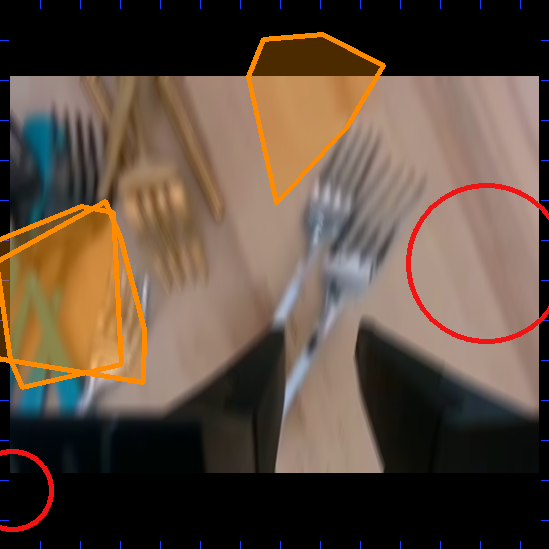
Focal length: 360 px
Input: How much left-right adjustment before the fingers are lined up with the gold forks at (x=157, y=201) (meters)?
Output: Left 0.069 m
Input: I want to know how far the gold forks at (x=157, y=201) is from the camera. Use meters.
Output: 0.156 m
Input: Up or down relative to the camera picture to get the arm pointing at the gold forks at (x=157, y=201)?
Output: Up
